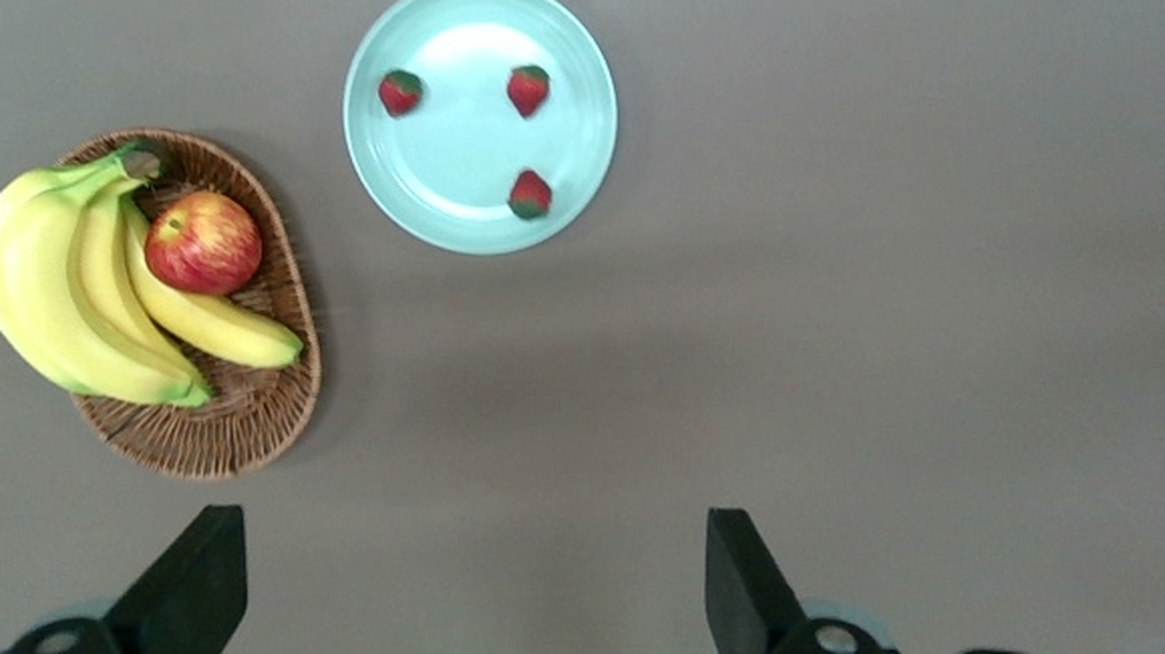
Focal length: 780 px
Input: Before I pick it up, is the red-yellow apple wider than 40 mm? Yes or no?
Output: Yes
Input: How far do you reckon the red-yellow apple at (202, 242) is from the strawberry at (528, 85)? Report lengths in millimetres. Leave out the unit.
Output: 250
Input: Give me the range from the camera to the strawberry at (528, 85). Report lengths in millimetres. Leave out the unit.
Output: 552
